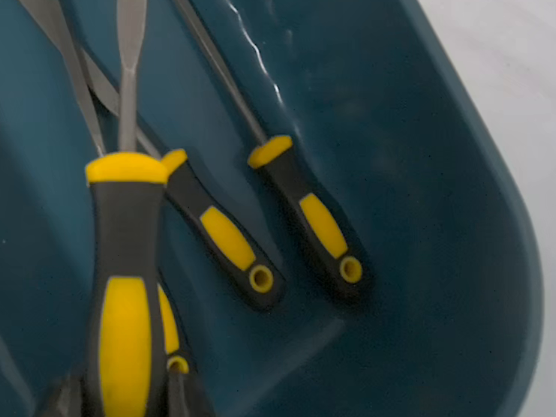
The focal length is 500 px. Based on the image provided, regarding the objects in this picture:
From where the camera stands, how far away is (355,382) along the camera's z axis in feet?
0.615

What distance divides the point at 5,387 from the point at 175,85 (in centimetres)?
11.3

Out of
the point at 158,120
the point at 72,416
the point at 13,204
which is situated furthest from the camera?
the point at 158,120

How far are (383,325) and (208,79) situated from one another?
10.1cm

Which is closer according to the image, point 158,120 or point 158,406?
point 158,406

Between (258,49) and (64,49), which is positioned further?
(258,49)

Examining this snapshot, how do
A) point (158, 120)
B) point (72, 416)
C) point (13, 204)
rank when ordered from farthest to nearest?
point (158, 120) > point (13, 204) > point (72, 416)

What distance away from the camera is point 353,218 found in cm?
21.4

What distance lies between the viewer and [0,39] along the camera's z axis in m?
0.155

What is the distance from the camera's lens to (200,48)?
0.621ft

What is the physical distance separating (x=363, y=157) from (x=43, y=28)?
4.86 inches

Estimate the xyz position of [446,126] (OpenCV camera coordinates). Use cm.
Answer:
(4.6, -2.4, 16.6)

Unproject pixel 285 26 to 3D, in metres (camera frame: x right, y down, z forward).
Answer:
(0.002, -0.063, 0.189)

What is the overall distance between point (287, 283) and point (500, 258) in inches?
2.67

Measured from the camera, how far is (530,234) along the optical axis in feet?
0.550

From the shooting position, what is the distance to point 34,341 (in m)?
0.163

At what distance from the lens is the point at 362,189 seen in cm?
20.6

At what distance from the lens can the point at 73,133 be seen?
16.8cm

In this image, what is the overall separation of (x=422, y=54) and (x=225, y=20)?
0.074 metres

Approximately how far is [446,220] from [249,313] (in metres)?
0.072

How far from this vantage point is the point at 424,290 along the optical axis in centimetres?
19.5

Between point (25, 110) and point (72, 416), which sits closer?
point (72, 416)

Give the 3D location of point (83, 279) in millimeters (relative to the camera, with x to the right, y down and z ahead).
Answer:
(-67, 24, 171)
